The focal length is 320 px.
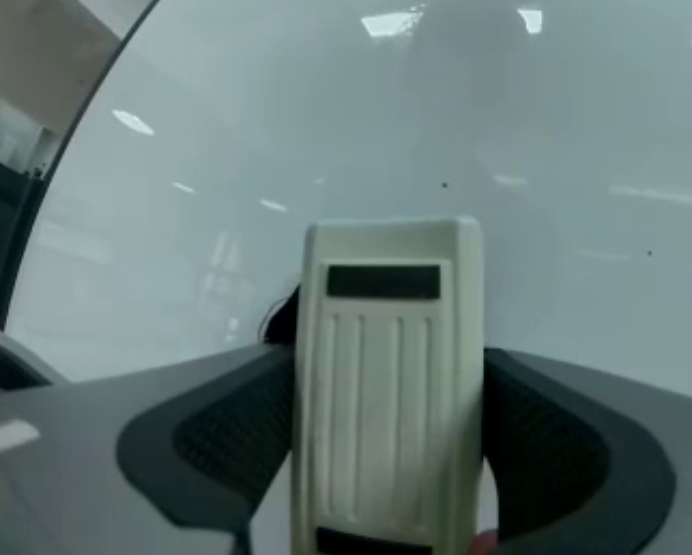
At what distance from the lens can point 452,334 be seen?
3.39 inches

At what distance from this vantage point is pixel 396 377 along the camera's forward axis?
8.9 centimetres

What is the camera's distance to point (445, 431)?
82 mm

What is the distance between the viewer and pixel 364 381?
0.091m

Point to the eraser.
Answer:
(390,388)
